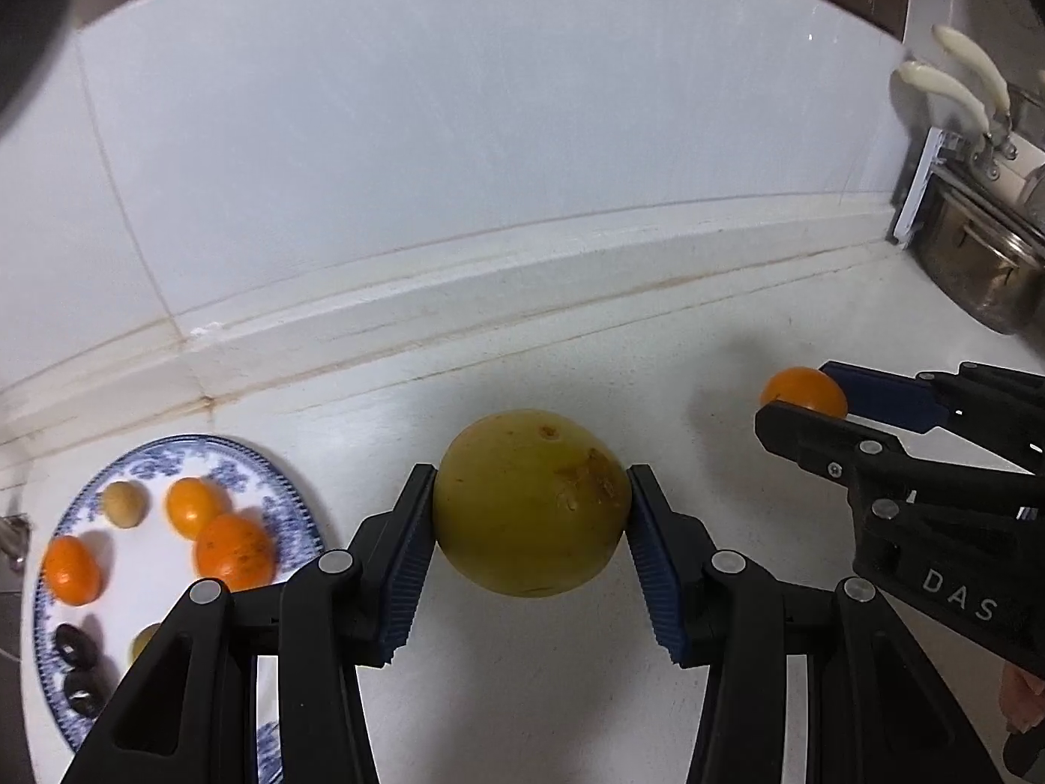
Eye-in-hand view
Operator: Which direction, right or left, gets the yellow-green fruit at (x=529, y=499) over to the orange at (x=234, y=550)?
Robot: Left.
Operator: Does the yellow-green fruit at (x=529, y=499) measure narrower than 0.06 meters?
Robot: Yes.
Operator: So to get the orange at (x=234, y=550) to the yellow-green fruit at (x=529, y=499), are we moving it closer to the camera or farther from the camera?
Robot: Closer.
